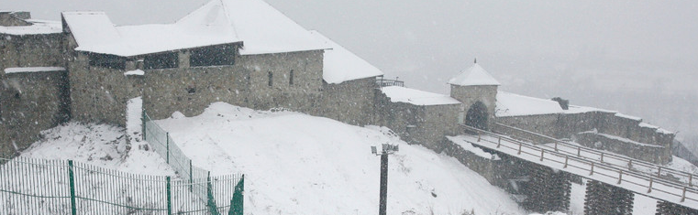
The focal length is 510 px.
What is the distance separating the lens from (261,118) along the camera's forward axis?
25059 millimetres

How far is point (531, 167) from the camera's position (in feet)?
87.9

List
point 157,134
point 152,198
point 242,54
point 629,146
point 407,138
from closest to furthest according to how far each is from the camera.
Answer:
point 152,198, point 157,134, point 242,54, point 407,138, point 629,146

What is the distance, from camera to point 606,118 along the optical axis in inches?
1518

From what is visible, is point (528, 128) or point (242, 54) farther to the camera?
point (528, 128)

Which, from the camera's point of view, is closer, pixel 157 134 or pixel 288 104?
pixel 157 134

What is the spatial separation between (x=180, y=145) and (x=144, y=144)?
55.4 inches

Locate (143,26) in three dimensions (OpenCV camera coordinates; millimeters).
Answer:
(-10432, -4144, 25764)

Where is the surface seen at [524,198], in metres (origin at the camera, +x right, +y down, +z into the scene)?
(9.21, 4.78, 27.22)

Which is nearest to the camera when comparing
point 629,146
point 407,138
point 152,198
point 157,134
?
point 152,198

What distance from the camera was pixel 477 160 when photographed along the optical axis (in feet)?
93.6

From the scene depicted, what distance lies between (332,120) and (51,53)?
14141 millimetres

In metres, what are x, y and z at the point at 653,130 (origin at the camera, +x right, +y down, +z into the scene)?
(21.62, 1.64, 37.12)

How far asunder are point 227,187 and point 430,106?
58.8 feet

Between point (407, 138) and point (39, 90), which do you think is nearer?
point (39, 90)

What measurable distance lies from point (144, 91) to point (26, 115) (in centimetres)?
586

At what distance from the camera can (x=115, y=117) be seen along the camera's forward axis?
2187 cm

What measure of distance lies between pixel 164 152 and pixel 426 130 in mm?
16438

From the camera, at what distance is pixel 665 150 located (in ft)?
119

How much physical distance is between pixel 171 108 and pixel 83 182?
8910 millimetres

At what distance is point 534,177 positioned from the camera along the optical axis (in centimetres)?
2657

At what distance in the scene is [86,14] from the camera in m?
24.0

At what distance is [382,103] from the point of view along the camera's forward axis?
31.1 m
